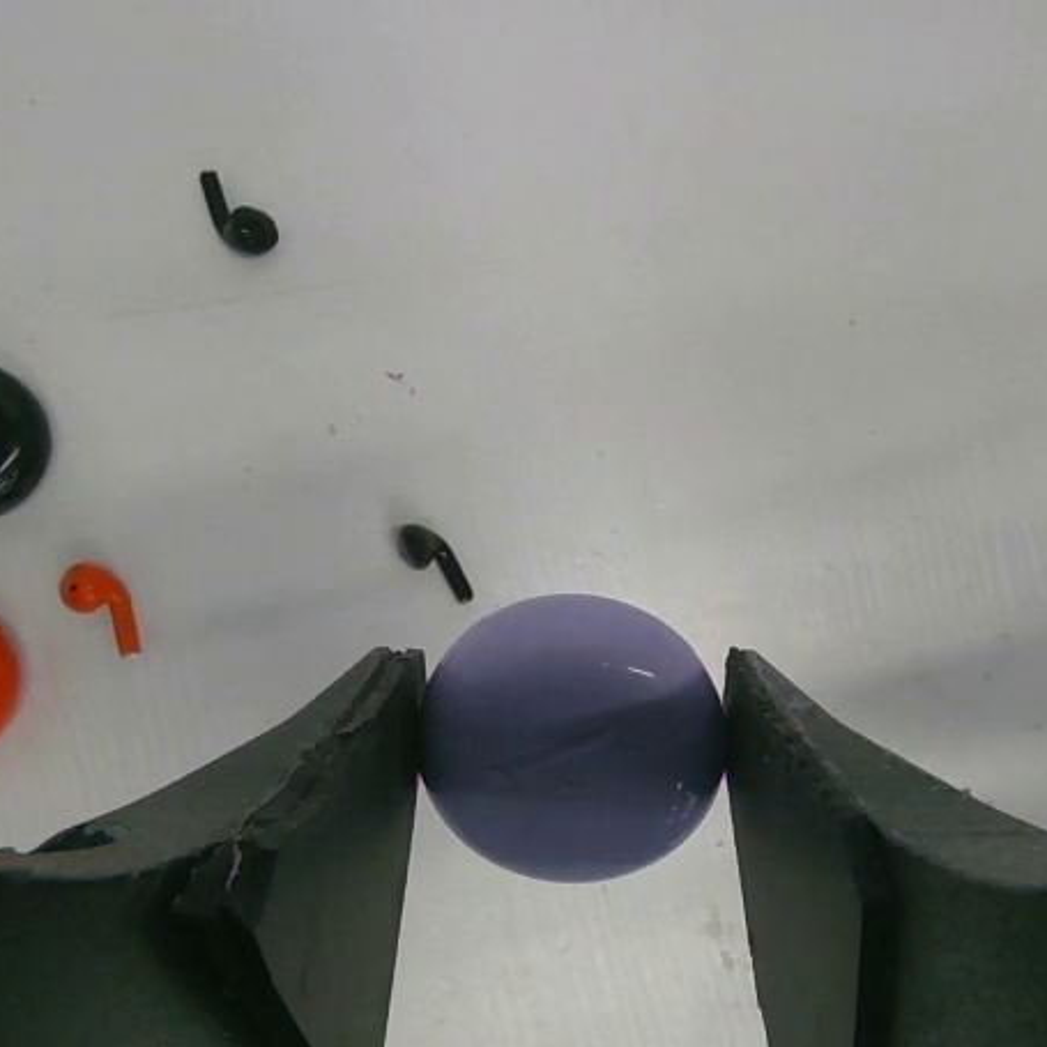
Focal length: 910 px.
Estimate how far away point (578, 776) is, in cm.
13.1
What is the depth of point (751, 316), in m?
0.330
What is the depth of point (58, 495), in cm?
28.0
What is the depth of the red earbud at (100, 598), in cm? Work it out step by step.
Actual size ≈ 2.7 cm
Edge pixels: (70, 571), (138, 633)
Apparent size = √((138 − 70)² + (633 − 571)²) = 92 px
Depth = focal length × actual size ÷ apparent size = 910 × 2.7 ÷ 92 = 26.7 cm
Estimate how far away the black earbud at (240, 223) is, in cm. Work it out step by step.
Actual size ≈ 2.7 cm
Edge pixels: (206, 197), (271, 248)
Apparent size = √((271 − 206)² + (248 − 197)²) = 83 px
Depth = focal length × actual size ÷ apparent size = 910 × 2.7 ÷ 83 = 29.6 cm
